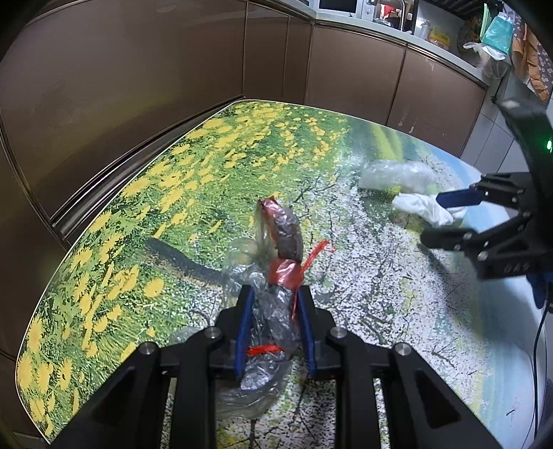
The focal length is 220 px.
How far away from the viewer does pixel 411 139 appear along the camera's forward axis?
0.345 metres

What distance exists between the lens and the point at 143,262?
0.139 metres

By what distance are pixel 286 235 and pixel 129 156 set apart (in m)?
0.341

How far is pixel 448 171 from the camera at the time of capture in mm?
284

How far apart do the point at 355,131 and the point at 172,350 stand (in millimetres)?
370

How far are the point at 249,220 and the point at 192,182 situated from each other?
3.15 inches

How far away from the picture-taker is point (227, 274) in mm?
131

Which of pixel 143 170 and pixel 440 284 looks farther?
pixel 143 170

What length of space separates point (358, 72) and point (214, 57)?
0.765m

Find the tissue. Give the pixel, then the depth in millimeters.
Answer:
[424, 206], 175 millimeters

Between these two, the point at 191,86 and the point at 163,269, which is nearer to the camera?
the point at 163,269

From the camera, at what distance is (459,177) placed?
0.276 m

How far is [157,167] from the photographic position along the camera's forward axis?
224 mm

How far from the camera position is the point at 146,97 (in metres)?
0.277

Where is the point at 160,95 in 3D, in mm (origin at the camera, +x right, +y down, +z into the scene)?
(-208, -237, 303)

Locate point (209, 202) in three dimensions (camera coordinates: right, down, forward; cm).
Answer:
(-5.9, -2.0, 18.5)

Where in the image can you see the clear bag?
(396, 175)

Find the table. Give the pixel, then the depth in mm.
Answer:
(173, 194), 191 mm

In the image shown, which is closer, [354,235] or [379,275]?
[379,275]

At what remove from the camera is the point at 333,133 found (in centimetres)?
30.6

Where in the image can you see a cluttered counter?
(439, 35)
